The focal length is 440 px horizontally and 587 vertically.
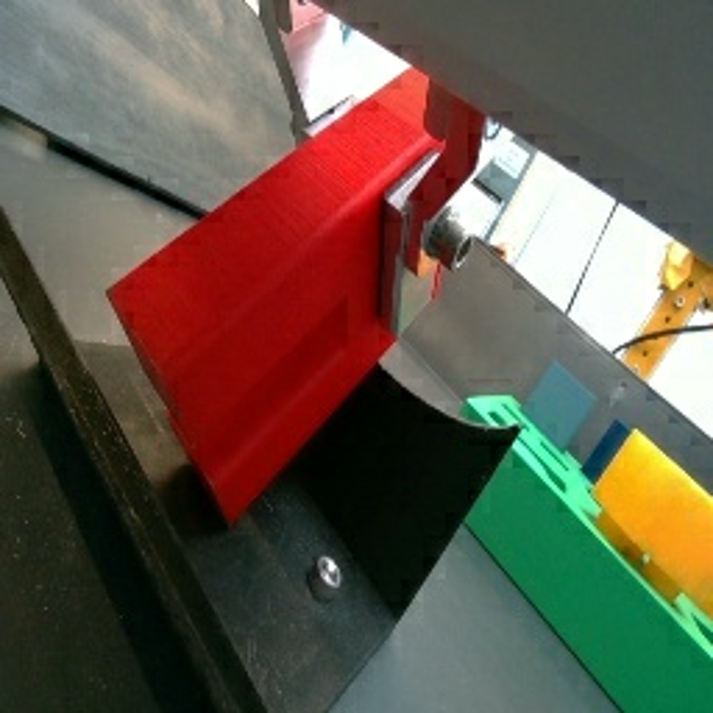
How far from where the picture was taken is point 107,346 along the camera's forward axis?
157mm

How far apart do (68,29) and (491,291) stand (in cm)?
48.7

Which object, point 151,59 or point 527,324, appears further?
point 527,324

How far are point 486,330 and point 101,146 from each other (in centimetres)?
45.3

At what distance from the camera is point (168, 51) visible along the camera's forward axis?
357mm

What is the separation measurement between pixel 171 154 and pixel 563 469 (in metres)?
0.367

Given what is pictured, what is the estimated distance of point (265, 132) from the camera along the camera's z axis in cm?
46.7

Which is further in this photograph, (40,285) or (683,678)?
(683,678)

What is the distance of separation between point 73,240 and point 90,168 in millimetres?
105

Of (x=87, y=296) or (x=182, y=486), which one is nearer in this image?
(x=182, y=486)

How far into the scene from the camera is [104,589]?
0.343ft

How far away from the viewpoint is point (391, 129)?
122mm

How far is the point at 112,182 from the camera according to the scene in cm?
30.0

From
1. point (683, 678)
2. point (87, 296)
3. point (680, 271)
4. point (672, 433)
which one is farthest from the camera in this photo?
point (680, 271)

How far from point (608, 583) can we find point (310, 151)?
0.246 m

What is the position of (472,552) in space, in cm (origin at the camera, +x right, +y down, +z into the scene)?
(7.4, 8.8, 25.9)

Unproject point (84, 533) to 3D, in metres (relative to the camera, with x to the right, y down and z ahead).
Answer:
(-0.068, 0.034, 0.111)

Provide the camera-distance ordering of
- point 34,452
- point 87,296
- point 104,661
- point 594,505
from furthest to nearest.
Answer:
point 594,505
point 87,296
point 34,452
point 104,661

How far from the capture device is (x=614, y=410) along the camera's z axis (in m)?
0.505

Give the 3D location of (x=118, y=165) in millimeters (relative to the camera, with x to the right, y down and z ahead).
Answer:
(-161, -100, 302)

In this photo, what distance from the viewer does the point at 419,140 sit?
12.1cm

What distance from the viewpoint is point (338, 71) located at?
14.1 centimetres

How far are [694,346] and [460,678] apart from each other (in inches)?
88.73
